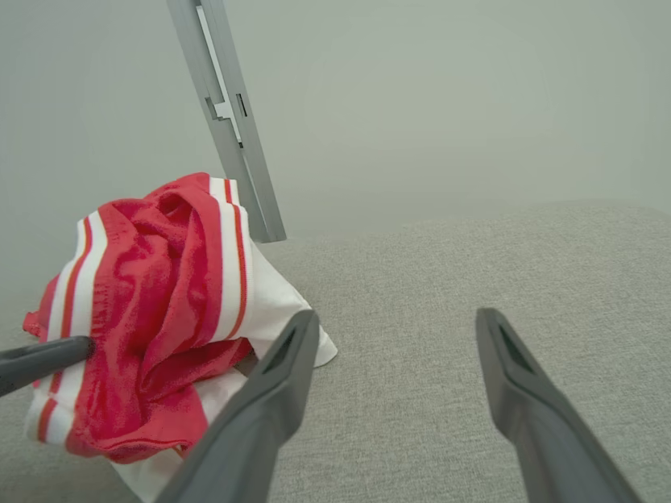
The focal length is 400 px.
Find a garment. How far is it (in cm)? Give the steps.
Pixel: (156, 314)
Opposite edges: (49, 444), (242, 206)
Size in pixels = sqrt((242 - 49)**2 + (444 - 206)**2) = 306 px
Real size ~ 14.6 cm
Distance = focal length * real size / size in pixels = 400 * 14.6 / 306 = 19.1 cm
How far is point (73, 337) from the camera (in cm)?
18.0
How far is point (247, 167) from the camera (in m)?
0.709
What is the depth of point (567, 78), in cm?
67.5
